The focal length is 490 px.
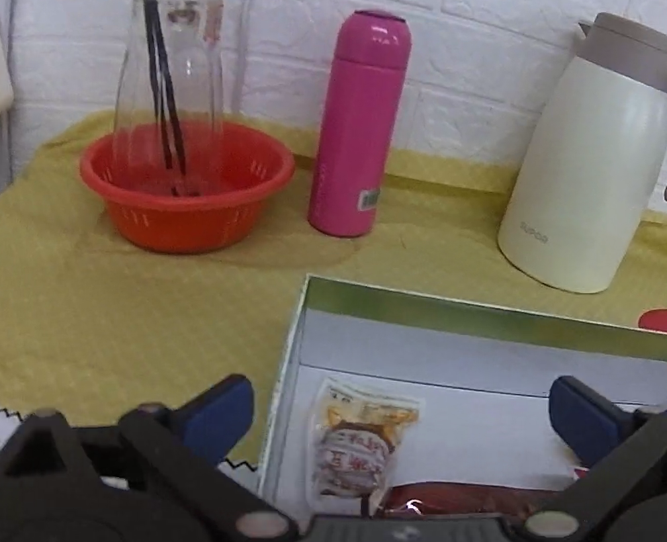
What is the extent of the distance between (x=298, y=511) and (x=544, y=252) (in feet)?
1.060

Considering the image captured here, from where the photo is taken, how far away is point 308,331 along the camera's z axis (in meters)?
0.285

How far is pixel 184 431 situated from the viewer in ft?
0.352

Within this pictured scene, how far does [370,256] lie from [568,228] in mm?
179

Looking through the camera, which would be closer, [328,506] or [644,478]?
[644,478]

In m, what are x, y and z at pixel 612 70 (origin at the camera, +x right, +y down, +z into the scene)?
(0.228, -0.170, 0.339)

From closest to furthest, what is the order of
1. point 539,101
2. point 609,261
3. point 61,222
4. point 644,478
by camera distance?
point 644,478 → point 61,222 → point 609,261 → point 539,101

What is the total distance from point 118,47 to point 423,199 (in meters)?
0.364

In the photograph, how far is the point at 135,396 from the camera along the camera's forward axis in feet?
0.858

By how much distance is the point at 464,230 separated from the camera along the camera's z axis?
489 mm

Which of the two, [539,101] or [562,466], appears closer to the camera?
[562,466]

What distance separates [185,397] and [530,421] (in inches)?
8.25

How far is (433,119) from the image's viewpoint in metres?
0.474

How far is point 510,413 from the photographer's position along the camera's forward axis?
28.7 cm

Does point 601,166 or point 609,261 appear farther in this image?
point 609,261

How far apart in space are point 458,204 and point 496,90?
0.416 ft

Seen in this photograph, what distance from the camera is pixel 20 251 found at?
34.6 centimetres

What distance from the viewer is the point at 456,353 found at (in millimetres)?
283

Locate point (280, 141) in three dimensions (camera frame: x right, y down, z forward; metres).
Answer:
(-0.056, -0.129, 0.483)

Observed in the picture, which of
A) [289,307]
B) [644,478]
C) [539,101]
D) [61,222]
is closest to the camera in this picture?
[644,478]

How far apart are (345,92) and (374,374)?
22.4cm

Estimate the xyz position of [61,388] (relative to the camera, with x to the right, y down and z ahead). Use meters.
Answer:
(-0.163, 0.068, 0.253)

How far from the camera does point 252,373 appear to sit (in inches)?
11.45
